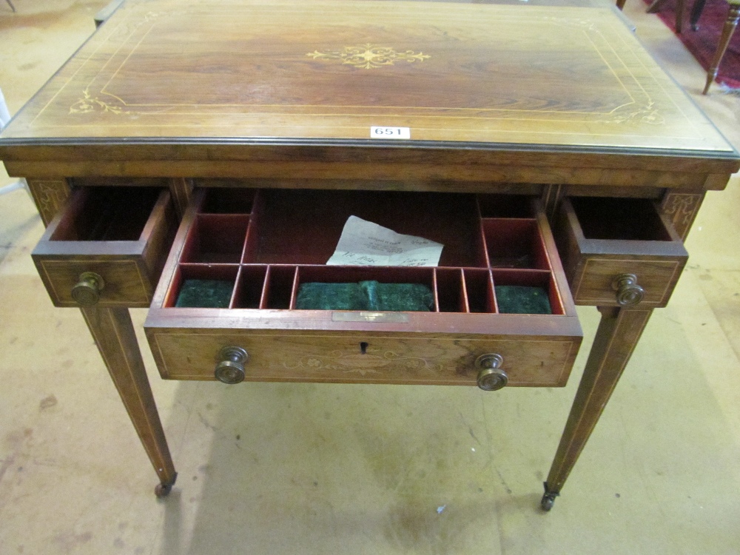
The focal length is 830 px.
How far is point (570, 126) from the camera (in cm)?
95.6
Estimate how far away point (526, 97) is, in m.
1.01
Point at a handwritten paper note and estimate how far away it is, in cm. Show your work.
Location: (382, 247)
Endpoints: (338, 243), (440, 253)
Size in the image = sqrt((440 - 338)^2 + (253 - 243)^2) = 102 px
Physical size: about 12.9 cm
Depth = focal length * physical size / size in the image = 830 * 12.9 / 102 = 105.0 cm
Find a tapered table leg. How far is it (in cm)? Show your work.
Location: (595, 388)
Endpoints: (543, 508), (630, 308)
Size in the image = sqrt((630 - 543)^2 + (508 - 308)^2) = 218 px
Physical size: about 27.1 cm
Depth = focal length * physical size / size in the image = 830 * 27.1 / 218 = 103.2 cm
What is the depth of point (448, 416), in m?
1.34
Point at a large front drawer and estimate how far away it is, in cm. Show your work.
Location: (363, 340)
Endpoints: (159, 287), (570, 299)
Size in the image = sqrt((570 - 159)^2 + (299 - 287)^2) = 411 px
Physical size: about 45.3 cm
Depth = focal length * physical size / size in the image = 830 * 45.3 / 411 = 91.5 cm
